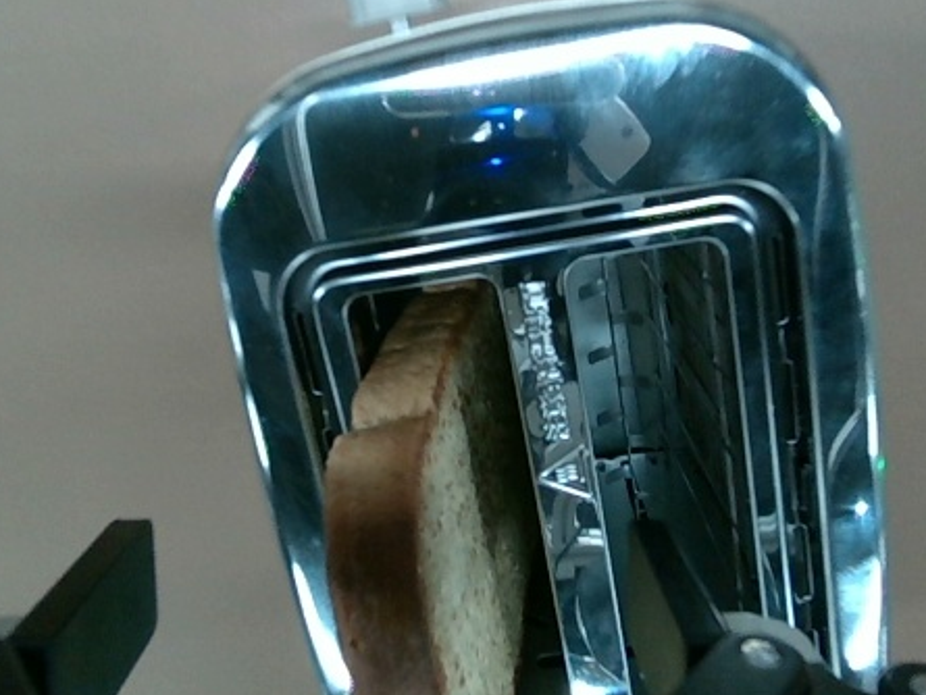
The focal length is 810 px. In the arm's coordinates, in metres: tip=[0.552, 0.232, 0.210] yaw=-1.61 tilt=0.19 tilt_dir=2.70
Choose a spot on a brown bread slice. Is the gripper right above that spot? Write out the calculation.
Brown bread slice: at (429, 506)
Going straight down, the gripper lands at: (393, 534)
Offset right in the picture ~ 0.007 m
Offset up in the picture ~ 0.002 m
Picture right, in the arm's axes = (cos(yaw), sin(yaw)) = (cos(-1.61), sin(-1.61)) = (-0.039, -0.999)
Picture up, in the arm's axes = (-sin(yaw), cos(yaw)) = (0.999, -0.039)
Move = offset right * picture right + offset up * picture up = 0.007 * (-0.039, -0.999) + 0.002 * (0.999, -0.039) = (0.002, -0.007) m
Target = tip + move = (0.552, 0.232) + (0.002, -0.007) = (0.554, 0.225) m
Length of the move = sqrt(0.002**2 + (-0.007)**2) = 0.007 m
Lined up (within 0.02 m)? 0.007 < 0.02, so yes
